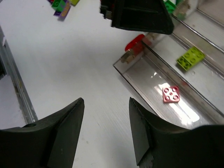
In the left-right direction, the yellow-green lego at (190, 58) is displaced from the claw by seventeen centimetres to the right.
The gap between the jaw tips and the red lego at (171, 94) is about nineteen centimetres.
In the pointing direction, the distance still to close between the jaws and the yellow-green lego at (190, 58) is fourteen centimetres.
